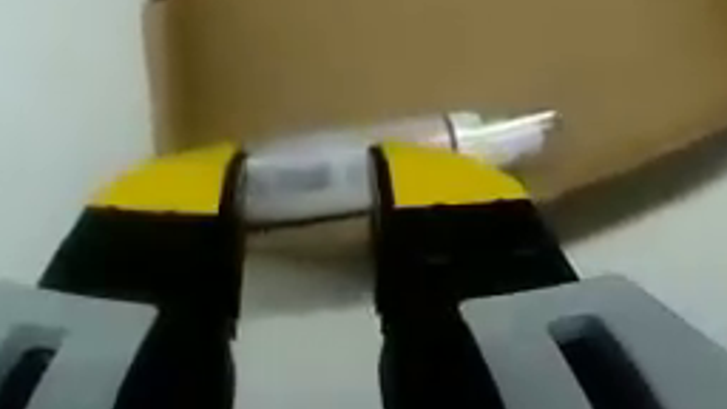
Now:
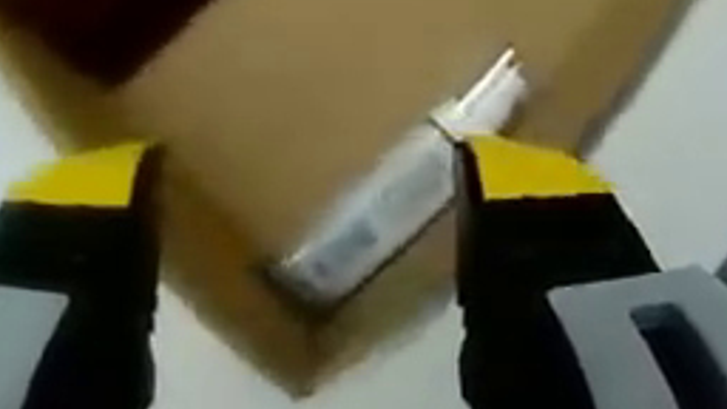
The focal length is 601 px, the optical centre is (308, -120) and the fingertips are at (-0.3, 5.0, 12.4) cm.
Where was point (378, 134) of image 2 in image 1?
[389, 105]
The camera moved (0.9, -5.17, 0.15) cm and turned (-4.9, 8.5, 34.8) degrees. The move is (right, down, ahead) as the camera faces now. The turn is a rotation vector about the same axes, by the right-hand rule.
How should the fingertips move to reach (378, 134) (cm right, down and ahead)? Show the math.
Same point in image 1: (389, 105)
Lens distortion: noticeable, but triangulation still works here
With the camera's turn undone = (389, 105) rotated by (4.9, -8.5, -34.8) degrees = (397, -10)
Disparity in y = -10 - 134 = -144 px
Pixels from centre = -10 - (-120) = 110 px
Depth = (focal length * move down - pixels from centre * move ahead) / disparity = (601 * (-5.17) - 110 * 0.15) / (-144) = (-3107.17 - 16.5) / (-144) = -3123.67 / (-144) = 21.7 cm
Right of the camera: about 2.7 cm
Down from the camera: about 9.9 cm
From the fingertips = (right, down, depth) - fingertips = (2.7, 9.9, 21.7) - (-0.3, 5.0, 12.4) = (3.0, 4.9, 9.3) cm
Between the fingers? no
